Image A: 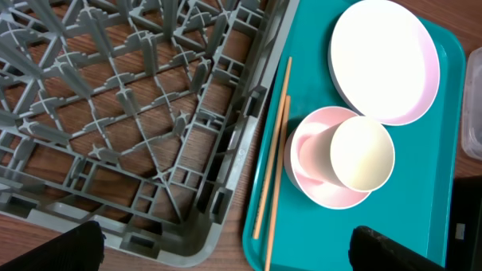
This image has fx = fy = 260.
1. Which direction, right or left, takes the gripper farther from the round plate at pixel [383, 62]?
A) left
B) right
A
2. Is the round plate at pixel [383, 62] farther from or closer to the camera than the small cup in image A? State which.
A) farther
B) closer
A
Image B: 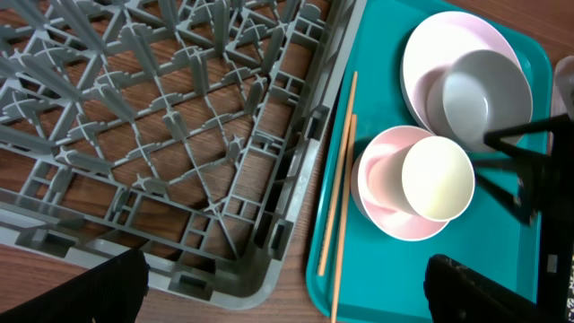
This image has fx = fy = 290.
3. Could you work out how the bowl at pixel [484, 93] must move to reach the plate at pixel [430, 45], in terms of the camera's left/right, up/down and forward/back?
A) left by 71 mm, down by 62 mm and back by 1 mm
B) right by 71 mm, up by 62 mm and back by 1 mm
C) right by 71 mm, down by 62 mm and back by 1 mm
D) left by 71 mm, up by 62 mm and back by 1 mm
D
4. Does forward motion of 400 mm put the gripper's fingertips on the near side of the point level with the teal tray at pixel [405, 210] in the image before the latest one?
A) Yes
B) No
B
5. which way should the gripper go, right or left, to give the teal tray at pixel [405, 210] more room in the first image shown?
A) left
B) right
A
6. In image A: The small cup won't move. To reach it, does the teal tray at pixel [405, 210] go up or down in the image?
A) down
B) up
B
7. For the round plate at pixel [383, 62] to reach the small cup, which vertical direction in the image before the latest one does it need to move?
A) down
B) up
A
